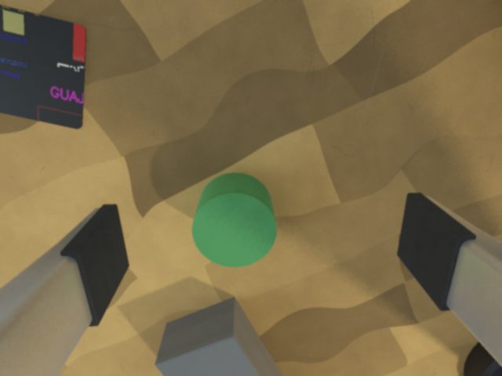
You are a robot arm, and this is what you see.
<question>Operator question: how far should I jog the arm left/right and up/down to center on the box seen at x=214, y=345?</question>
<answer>Shift 1 inch to the left and 4 inches down.</answer>
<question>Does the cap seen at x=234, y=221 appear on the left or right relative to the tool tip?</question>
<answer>The cap seen at x=234, y=221? left.</answer>
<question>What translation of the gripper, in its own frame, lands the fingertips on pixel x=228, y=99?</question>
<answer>Pixel x=228, y=99 is 1 inch to the left, 1 inch up and 3 inches forward.</answer>
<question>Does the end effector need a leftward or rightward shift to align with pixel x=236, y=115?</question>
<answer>Going by the photo, left.</answer>
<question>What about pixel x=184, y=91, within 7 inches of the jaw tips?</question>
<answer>Yes.</answer>
